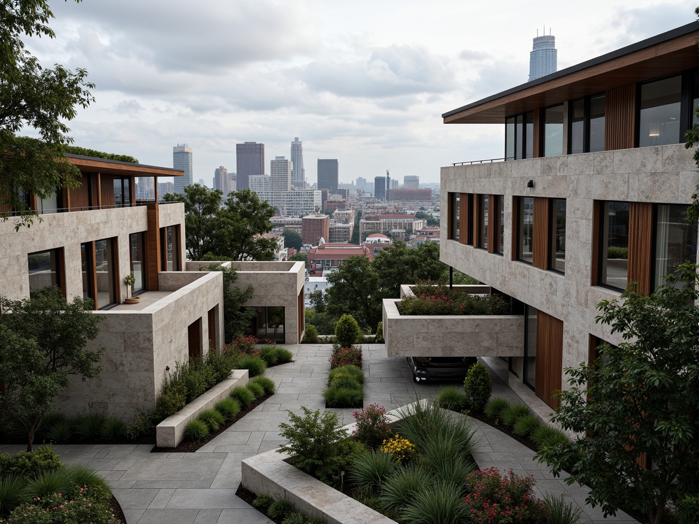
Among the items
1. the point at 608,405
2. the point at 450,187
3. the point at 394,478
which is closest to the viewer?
the point at 608,405

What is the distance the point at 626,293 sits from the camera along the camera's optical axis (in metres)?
7.82

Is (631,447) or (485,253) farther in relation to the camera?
(485,253)

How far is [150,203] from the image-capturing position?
24.4m

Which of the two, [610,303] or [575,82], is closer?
[610,303]

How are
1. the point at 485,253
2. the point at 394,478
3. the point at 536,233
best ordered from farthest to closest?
the point at 485,253 > the point at 536,233 > the point at 394,478

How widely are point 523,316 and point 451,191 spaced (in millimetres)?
7687

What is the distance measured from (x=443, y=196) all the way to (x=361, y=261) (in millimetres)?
15020

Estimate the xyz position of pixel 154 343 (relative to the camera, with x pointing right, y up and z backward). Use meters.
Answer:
(-4.74, -1.99, -14.09)

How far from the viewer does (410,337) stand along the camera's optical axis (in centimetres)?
1850

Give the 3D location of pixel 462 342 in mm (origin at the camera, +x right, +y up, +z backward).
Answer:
(3577, -2546, -18408)

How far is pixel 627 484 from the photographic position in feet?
25.7

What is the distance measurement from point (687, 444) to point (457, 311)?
1216 centimetres

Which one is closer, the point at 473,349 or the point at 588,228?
the point at 588,228

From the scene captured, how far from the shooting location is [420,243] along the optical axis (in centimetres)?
4119

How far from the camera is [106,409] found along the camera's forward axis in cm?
1425

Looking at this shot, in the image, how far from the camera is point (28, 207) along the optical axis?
12.6 metres

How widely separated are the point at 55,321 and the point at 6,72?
192 inches

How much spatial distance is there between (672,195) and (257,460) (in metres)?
9.37

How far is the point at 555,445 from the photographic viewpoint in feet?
29.0

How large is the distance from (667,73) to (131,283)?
58.8 feet

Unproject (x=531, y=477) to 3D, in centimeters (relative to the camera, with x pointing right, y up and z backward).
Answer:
(309, -367, -985)

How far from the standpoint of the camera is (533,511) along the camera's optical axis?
9.08 m
